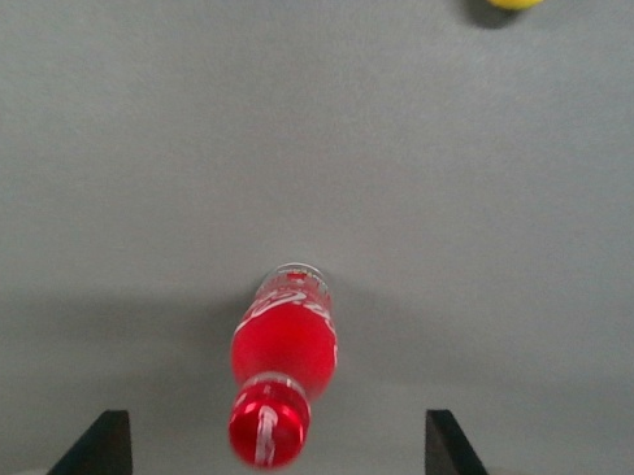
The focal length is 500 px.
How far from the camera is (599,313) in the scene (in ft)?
1.147

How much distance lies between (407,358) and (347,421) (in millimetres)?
62

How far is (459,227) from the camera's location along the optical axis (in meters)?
0.342

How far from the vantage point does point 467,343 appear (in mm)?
351

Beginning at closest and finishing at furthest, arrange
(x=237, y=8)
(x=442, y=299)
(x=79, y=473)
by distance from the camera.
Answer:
1. (x=79, y=473)
2. (x=237, y=8)
3. (x=442, y=299)

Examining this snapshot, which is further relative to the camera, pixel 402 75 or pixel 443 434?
pixel 402 75

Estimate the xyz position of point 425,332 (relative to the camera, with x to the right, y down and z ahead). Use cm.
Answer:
(7.5, 6.7, 35.0)

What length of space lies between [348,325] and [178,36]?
0.224 m

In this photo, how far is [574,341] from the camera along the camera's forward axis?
13.84 inches

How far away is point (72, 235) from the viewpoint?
1.114 feet

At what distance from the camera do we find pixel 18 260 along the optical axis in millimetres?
341

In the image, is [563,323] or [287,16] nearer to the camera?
[287,16]

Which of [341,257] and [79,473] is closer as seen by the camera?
[79,473]

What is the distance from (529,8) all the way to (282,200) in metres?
0.202

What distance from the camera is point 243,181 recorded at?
33.7 cm

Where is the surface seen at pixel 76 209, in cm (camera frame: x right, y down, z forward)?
(-16.5, -1.9, 33.8)

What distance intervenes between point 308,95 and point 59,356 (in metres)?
0.253

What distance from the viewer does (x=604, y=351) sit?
0.353 meters

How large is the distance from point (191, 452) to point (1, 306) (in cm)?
17.0

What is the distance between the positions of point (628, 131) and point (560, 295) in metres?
0.117

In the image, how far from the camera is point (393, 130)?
1.095 feet

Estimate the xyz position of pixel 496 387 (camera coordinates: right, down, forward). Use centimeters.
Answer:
(12.7, 10.7, 35.5)

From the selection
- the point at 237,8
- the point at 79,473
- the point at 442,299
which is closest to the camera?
the point at 79,473
